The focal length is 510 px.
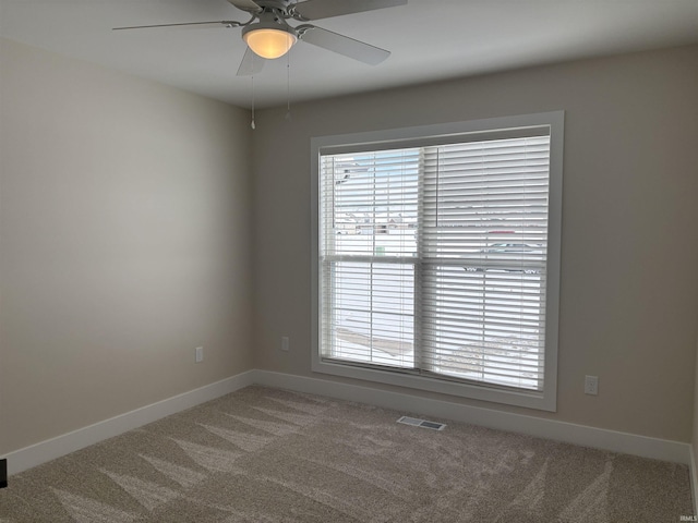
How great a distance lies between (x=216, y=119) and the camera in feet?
14.1

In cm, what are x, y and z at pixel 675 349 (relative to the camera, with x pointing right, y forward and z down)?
(197, 307, 53)

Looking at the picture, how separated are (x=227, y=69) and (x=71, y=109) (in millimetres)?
1014

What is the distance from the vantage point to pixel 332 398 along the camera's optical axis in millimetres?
4301

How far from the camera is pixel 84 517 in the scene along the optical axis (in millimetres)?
2518

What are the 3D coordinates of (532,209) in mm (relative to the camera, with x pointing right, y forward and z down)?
(1258, 3486, -355)

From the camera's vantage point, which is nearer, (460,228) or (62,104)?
(62,104)

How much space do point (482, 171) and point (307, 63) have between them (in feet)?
4.68

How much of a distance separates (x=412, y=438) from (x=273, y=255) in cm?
204

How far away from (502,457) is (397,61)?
102 inches

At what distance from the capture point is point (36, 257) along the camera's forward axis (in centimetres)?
303

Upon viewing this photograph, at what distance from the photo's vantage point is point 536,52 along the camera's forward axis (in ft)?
10.2

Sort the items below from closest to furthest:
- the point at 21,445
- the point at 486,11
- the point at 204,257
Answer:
1. the point at 486,11
2. the point at 21,445
3. the point at 204,257

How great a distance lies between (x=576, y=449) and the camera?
3.28m

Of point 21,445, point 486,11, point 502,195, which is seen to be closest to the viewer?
point 486,11

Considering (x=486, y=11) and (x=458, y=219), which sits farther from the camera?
(x=458, y=219)

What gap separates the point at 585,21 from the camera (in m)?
2.62

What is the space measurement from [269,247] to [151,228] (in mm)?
1149

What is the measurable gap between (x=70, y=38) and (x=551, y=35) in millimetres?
2689

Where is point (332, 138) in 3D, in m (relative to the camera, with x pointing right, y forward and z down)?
(-0.14, 4.22, -1.02)

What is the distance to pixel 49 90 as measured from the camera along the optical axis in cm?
309

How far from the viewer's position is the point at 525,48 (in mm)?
3020

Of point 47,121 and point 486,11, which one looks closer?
point 486,11
